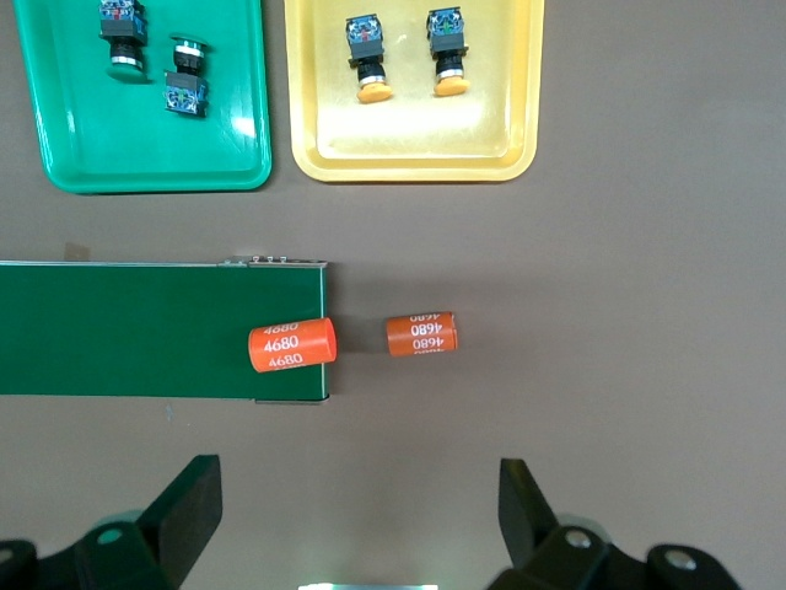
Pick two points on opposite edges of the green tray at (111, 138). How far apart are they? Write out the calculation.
True size ≈ 25.1 cm
Opposite edges: (32, 96), (265, 96)
Size in pixels = 265 - 32 = 233 px
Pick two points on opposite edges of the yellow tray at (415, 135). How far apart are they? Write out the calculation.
True size ≈ 26.7 cm
Opposite edges: (290, 90), (538, 90)
Size in pixels = 538 - 290 = 248 px
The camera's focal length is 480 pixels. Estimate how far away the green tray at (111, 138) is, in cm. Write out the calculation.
Distance = focal length * true size / size in pixels = 480 * 25.1 / 233 = 51.7 cm
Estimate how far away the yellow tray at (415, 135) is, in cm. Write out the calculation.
Distance = focal length * true size / size in pixels = 480 * 26.7 / 248 = 51.7 cm
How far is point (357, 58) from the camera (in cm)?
49.1
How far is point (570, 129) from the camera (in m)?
0.531
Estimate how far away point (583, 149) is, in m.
0.535
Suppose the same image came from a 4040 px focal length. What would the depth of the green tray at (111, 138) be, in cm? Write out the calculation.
Distance = focal length * true size / size in pixels = 4040 * 25.1 / 233 = 435.2 cm
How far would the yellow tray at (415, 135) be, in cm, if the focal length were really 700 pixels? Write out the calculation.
Distance = focal length * true size / size in pixels = 700 * 26.7 / 248 = 75.4 cm
